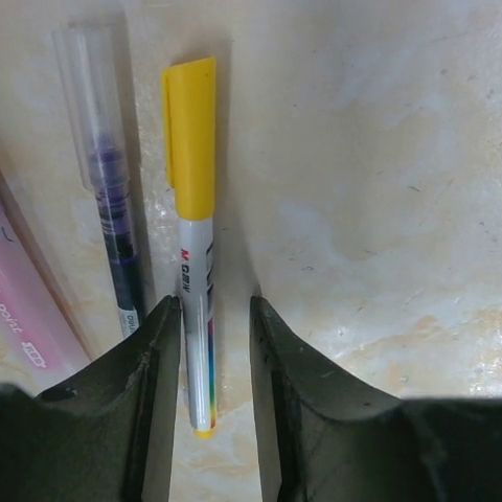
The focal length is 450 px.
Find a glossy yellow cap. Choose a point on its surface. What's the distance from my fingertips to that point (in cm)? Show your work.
Where the fingertips would meet: pixel (215, 310), depth: about 14.9 cm
Glossy yellow cap: pixel (187, 78), depth: about 10.5 cm
Forward = object depth - fingertip depth = 10.5 - 14.9 = -4.4 cm
Right of the fingertips: about -0.6 cm
Down from the fingertips: about -5.9 cm
Straight-line distance = sqrt(forward^2 + right^2 + down^2) = sqrt((-4.4)^2 + (-0.6)^2 + (-5.9)^2) = 7.4 cm
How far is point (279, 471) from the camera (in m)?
0.085
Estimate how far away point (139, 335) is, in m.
0.109
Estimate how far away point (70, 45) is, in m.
0.114
